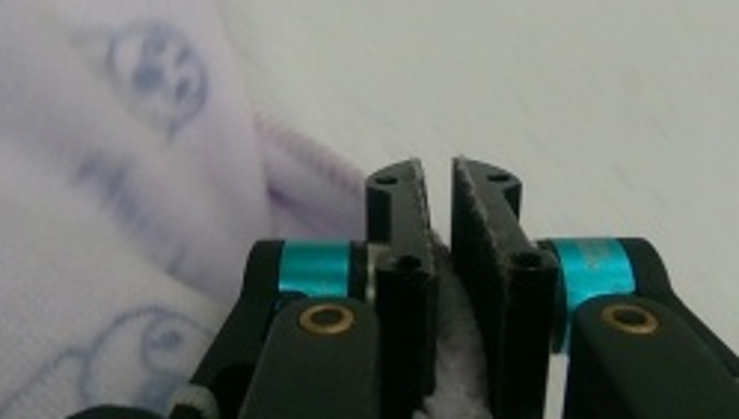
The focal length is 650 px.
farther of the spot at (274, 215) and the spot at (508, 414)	The spot at (274, 215).
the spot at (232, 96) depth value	13.1 centimeters.
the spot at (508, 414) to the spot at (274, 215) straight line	6.3 centimeters.
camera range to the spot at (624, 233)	15.4 centimeters.
